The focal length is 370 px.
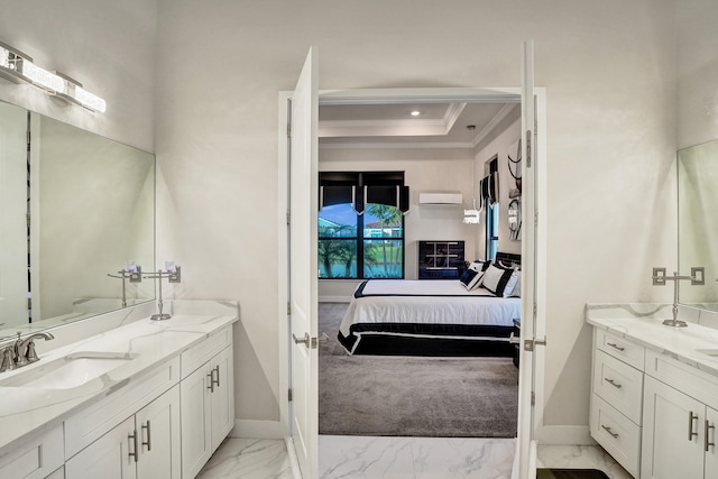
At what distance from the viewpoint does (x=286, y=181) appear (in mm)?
2488

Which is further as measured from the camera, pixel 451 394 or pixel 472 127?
pixel 472 127

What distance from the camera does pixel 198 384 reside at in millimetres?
2057

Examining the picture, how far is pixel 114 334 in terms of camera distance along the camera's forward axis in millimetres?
2045

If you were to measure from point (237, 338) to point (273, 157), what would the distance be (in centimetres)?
126

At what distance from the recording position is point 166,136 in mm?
2553

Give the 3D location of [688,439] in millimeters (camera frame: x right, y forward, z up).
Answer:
(1528, 1725, -927)

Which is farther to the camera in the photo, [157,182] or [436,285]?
[436,285]

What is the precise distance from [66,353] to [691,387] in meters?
2.88

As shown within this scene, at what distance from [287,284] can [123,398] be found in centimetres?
118

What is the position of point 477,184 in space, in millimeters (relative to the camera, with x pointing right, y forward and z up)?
(2227, 6992, 1034)

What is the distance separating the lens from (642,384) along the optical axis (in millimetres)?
2021

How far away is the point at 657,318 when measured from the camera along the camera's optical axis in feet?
7.98

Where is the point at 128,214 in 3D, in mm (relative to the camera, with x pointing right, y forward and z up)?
(-1445, 2330, 155)

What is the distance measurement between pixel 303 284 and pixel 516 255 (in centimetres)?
385

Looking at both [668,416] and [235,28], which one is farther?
[235,28]

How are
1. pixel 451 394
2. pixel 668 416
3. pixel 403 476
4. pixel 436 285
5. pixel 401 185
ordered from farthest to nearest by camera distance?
pixel 401 185, pixel 436 285, pixel 451 394, pixel 403 476, pixel 668 416

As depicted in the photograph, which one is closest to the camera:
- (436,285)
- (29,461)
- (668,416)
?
(29,461)

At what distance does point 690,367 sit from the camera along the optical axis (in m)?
1.72

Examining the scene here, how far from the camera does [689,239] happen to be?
234cm

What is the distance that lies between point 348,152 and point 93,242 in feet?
18.5

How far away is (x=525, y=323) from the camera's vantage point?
1.71m

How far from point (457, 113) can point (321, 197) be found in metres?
3.01
